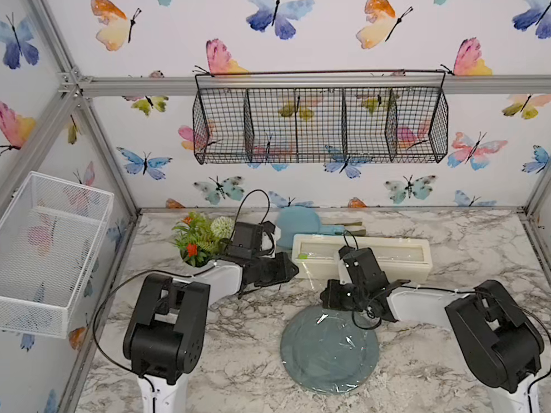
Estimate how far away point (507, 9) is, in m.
0.85
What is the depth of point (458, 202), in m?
1.26
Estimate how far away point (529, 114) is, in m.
1.03
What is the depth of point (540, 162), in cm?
114.3
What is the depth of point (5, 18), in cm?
77.3
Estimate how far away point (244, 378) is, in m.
0.91
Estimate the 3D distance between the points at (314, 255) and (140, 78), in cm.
57.2
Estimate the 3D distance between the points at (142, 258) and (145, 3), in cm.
60.6
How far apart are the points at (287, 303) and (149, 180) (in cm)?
53.4
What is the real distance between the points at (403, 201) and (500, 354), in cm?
75.3
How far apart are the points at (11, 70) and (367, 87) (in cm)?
70.9
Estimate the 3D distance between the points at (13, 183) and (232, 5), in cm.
53.6
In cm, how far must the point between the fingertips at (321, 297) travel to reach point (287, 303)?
8.4
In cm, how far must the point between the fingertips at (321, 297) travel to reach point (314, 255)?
10.2
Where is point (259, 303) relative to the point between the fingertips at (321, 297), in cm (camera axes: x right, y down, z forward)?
-15.2, 1.7, 0.7
